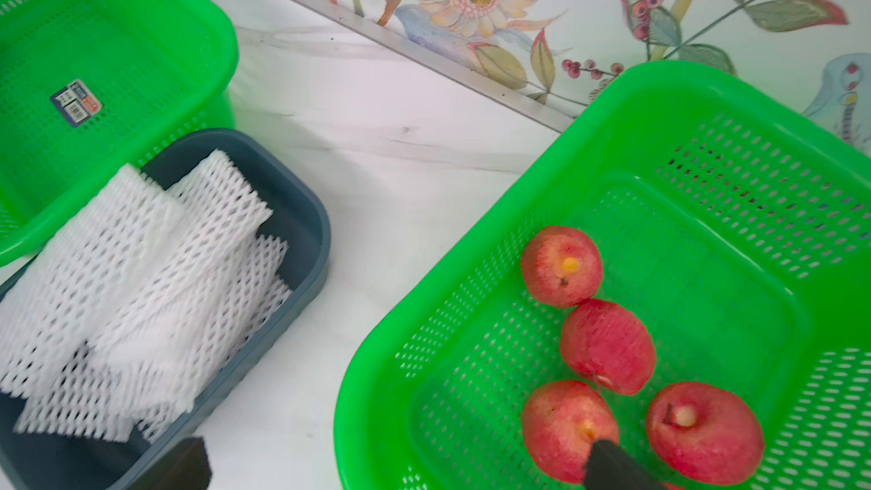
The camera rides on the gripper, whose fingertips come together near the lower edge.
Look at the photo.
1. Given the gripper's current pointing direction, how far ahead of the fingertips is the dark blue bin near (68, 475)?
Around 9.8cm forward.
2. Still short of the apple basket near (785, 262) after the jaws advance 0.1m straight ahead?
yes
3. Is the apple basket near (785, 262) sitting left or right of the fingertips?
Easy: right.
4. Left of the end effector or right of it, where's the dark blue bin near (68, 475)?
For the dark blue bin near (68, 475), it's left.
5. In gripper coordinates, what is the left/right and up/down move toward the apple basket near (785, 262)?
Shift 31.2cm right and 6.2cm down.
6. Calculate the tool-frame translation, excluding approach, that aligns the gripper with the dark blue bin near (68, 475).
Move 21.0cm left and 14.6cm down.
